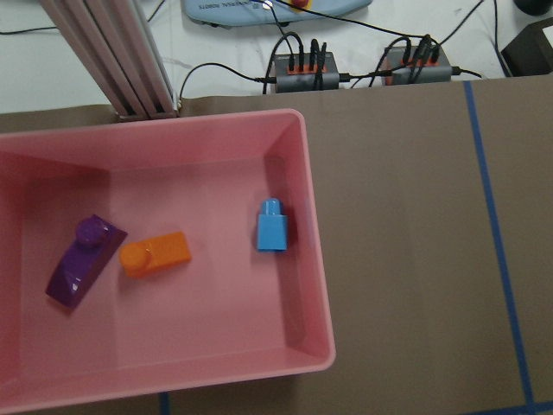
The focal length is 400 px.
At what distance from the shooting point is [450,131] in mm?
504

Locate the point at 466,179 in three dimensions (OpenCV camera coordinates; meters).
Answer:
(0.232, -0.033, 0.491)

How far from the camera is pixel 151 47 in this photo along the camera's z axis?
35.9 centimetres

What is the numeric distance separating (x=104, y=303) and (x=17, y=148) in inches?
7.10

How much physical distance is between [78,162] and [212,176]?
0.146 metres

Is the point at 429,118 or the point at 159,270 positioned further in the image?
the point at 429,118

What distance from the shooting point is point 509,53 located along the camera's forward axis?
0.640m

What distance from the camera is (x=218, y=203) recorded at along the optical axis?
18.28 inches

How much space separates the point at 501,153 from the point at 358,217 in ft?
0.672

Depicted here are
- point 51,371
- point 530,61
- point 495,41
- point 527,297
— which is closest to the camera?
point 51,371

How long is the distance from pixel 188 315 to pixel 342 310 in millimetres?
170

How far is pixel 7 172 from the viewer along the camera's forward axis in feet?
1.397

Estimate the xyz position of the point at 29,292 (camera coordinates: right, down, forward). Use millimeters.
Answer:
(-268, 93, 430)

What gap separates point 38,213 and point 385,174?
40.6 centimetres

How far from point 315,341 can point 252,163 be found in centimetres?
21.3

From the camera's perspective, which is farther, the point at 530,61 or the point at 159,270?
the point at 530,61

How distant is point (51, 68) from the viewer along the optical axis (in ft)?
1.990

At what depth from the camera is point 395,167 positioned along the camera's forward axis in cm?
49.0

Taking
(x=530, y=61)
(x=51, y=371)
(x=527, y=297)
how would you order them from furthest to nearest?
(x=530, y=61)
(x=527, y=297)
(x=51, y=371)

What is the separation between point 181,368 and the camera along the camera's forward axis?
15.52 inches

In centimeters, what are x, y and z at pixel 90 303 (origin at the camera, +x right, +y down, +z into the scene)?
(-20.2, 10.6, 43.2)

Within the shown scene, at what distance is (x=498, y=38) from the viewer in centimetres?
66.5

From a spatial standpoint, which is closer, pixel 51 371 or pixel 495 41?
pixel 51 371
